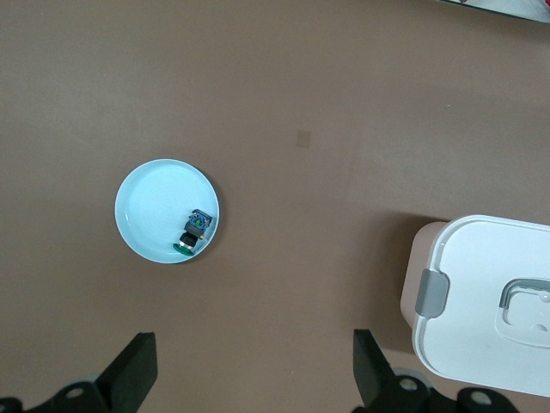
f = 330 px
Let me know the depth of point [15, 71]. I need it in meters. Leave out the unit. 0.587
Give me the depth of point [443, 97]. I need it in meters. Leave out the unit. 0.587
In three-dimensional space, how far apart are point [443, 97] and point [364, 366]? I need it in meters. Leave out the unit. 0.589
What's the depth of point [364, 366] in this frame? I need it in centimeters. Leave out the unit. 12.8
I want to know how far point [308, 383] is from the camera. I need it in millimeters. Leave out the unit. 627
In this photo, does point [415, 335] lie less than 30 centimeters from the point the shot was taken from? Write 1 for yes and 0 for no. 0
